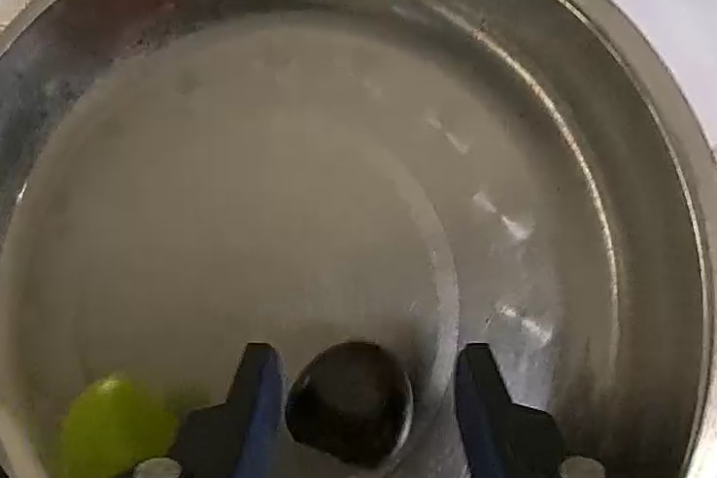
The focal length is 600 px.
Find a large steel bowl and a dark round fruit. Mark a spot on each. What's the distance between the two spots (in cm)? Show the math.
Large steel bowl: at (303, 121), depth ≈ 17.0 cm
Dark round fruit: at (352, 401), depth ≈ 12.3 cm
Gap in the image plane ≈ 6.8 cm
Depth gap = 17.0 - 12.3 = 4.7 cm
Distance = sqrt(gap in the image plane^2 + depth gap^2) = sqrt(6.8^2 + 4.7^2) = 8.3 cm
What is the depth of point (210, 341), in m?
0.159
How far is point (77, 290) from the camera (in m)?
0.171
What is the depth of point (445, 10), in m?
0.156
